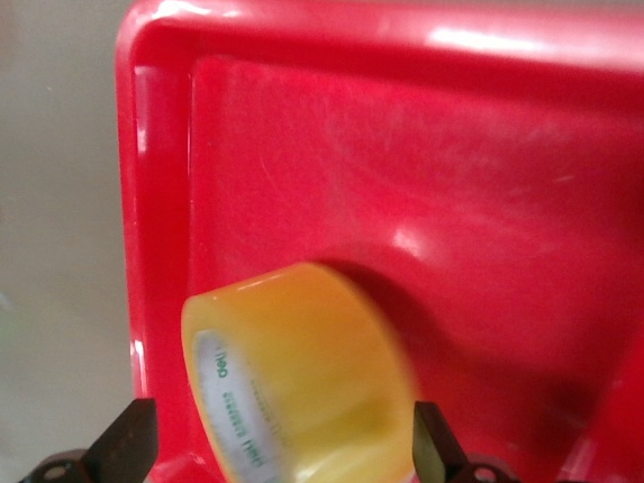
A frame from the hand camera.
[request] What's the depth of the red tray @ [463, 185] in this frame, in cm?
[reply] 16.2 cm
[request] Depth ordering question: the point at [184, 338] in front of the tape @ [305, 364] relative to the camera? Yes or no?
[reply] No
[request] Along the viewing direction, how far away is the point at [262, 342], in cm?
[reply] 14.4 cm
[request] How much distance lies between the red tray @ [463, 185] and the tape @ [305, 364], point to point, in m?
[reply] 0.086 m
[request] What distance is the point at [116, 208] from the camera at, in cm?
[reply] 29.6 cm
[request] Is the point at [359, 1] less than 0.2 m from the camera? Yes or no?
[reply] Yes
